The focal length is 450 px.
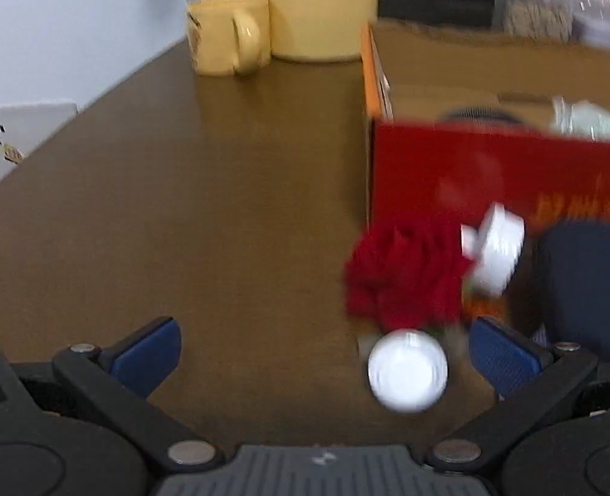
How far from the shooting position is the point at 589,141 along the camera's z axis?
0.186 meters

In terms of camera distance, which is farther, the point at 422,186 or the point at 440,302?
the point at 422,186

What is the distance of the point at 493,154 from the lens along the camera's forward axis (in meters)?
0.199

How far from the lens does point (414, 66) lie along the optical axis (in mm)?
390

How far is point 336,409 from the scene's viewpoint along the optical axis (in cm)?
17.0

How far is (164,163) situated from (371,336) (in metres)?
0.211

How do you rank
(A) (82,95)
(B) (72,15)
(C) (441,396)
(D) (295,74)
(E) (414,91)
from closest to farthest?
(C) (441,396) < (E) (414,91) < (D) (295,74) < (B) (72,15) < (A) (82,95)

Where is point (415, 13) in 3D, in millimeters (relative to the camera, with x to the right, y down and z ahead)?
(155, -330, 565)

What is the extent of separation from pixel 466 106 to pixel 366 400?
313 millimetres

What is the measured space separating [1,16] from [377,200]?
3.413 ft

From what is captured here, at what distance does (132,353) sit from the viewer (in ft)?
0.358

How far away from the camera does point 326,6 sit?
0.459 m

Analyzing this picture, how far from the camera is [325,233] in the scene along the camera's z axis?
0.832ft

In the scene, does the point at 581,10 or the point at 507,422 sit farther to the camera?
the point at 581,10

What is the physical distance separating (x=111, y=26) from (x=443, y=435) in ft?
2.957

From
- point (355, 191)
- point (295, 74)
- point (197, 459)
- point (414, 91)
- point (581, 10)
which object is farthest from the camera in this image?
point (581, 10)

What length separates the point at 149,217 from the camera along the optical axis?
10.72 inches

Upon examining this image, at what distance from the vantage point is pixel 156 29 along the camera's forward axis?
0.756m

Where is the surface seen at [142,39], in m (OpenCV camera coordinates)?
(-0.319, -0.396, 0.772)

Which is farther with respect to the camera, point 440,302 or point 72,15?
point 72,15

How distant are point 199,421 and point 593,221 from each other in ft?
0.627

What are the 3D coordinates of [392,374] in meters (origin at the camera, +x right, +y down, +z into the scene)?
(0.032, 0.048, 0.164)

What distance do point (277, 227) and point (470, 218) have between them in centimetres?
10.7
